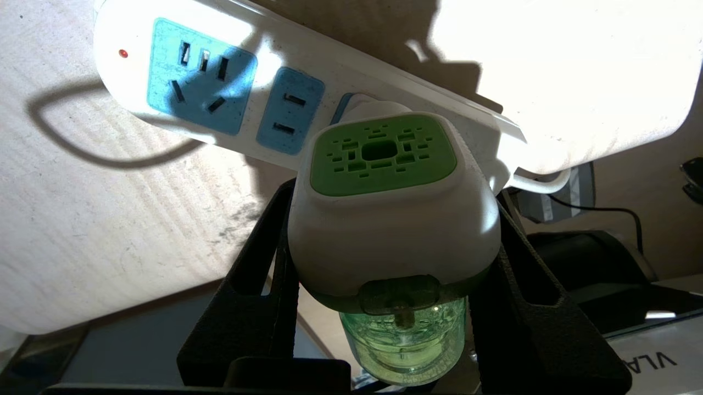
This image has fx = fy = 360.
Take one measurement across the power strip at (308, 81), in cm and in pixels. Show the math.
Real span: about 5.6 cm
Opposite edges: (282, 165), (323, 35)
Apparent span = sqrt((323 - 282)^2 + (165 - 35)^2) = 136 px
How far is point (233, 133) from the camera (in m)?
0.148
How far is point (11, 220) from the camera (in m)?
0.200
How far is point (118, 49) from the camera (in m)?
0.126
